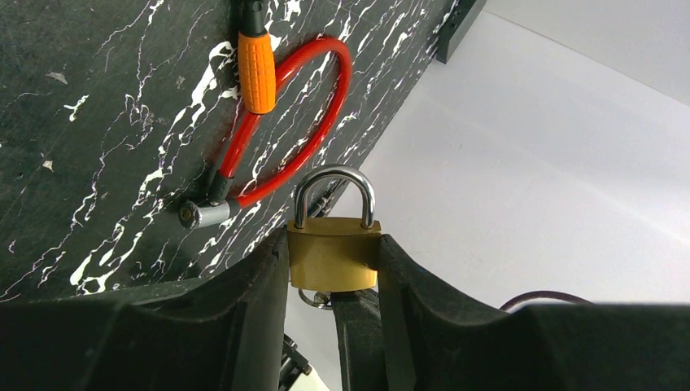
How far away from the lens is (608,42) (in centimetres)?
66.8

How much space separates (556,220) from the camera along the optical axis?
697 mm

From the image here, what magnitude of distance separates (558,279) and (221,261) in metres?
0.63

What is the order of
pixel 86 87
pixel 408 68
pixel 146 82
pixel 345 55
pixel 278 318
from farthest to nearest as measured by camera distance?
pixel 408 68, pixel 345 55, pixel 146 82, pixel 86 87, pixel 278 318

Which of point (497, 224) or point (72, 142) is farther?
point (497, 224)

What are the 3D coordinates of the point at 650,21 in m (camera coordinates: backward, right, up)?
(-0.586, 0.525, 0.298)

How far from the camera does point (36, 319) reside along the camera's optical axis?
3.3cm

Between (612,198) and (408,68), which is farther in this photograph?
(612,198)

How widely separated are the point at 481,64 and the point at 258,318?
0.83 m

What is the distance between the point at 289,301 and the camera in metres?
0.80

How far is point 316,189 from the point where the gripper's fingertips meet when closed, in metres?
0.46

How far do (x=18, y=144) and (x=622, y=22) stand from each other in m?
0.85

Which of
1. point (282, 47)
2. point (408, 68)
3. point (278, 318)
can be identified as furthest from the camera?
point (408, 68)

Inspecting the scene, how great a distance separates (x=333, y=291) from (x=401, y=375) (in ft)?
0.20

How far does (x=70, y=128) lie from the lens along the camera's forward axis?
18.2 cm

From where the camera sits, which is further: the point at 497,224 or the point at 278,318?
the point at 497,224

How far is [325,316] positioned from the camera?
78.4 centimetres

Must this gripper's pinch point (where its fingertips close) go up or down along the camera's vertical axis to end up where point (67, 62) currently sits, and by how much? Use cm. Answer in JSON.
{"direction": "up", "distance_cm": 8.2}

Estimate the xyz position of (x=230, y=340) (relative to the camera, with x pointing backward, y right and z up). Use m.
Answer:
(-0.065, -0.020, -0.026)

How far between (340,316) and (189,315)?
0.10 metres

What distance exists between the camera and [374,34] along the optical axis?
43.5cm

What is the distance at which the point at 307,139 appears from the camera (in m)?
0.45

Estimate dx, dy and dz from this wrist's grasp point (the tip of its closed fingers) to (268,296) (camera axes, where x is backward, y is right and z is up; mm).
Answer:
(50, -17, -10)

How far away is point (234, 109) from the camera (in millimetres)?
289

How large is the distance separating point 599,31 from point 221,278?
0.84 meters

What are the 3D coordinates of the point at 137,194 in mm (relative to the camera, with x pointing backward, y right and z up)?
(-250, -144, 3)

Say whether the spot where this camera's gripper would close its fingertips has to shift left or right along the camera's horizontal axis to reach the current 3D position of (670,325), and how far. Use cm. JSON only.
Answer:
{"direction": "right", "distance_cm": 3.3}
